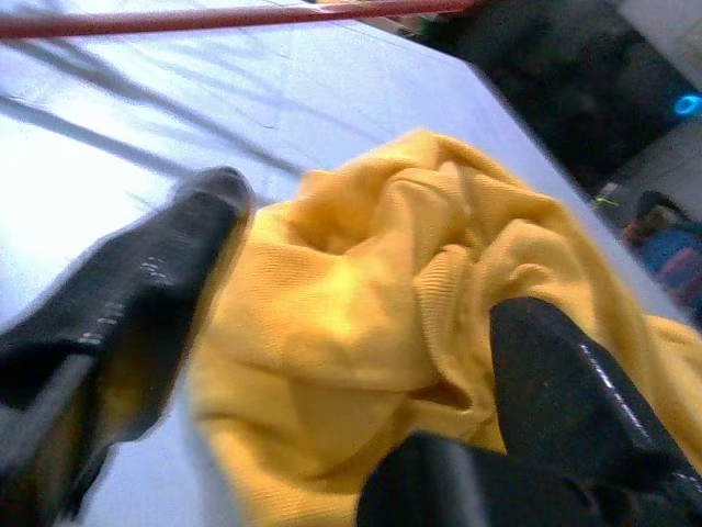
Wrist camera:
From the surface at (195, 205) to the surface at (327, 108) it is thirty-two centimetres.
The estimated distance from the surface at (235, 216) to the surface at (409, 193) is seven centimetres.
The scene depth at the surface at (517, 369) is nine centimetres.
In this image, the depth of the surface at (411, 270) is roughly twelve centimetres.
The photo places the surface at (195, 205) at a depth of eight centimetres.
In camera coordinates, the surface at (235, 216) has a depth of eight centimetres.
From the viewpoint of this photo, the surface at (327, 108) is thirty-seven centimetres away.
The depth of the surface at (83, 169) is twenty centimetres.
